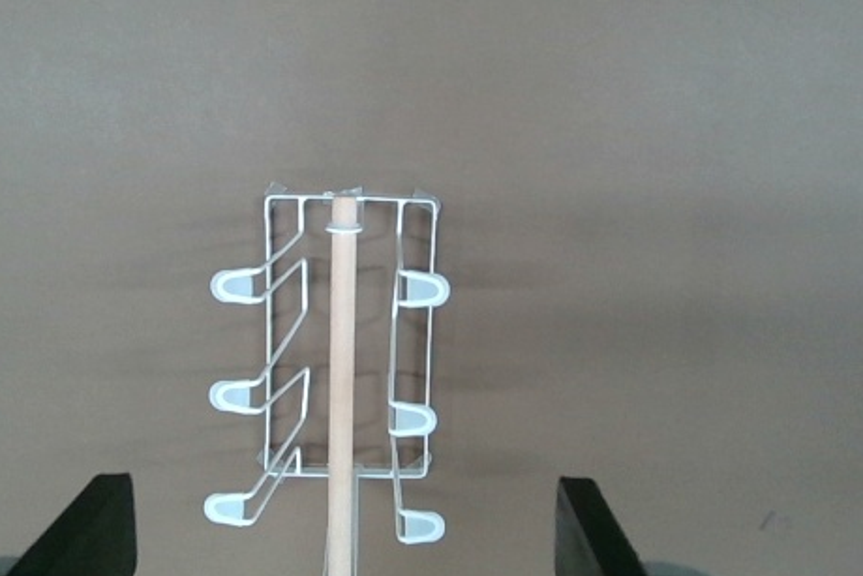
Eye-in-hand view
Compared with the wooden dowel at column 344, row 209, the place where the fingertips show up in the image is lower.
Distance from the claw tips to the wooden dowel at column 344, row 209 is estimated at 24.6 centimetres.
